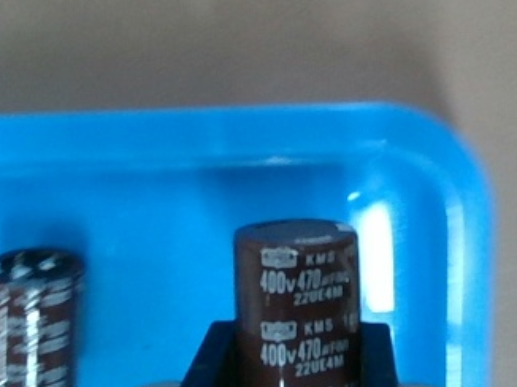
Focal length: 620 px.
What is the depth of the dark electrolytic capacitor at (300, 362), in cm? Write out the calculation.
Physical size ≈ 2.8 cm
Endpoints: (240, 364), (359, 362)
Apparent size = √((359 − 240)² + (364 − 362)²) = 119 px
Distance = focal length × physical size / apparent size = 620 × 2.8 / 119 = 14.6 cm
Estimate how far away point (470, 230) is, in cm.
18.3
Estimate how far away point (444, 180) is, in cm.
17.8
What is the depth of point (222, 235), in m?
0.211
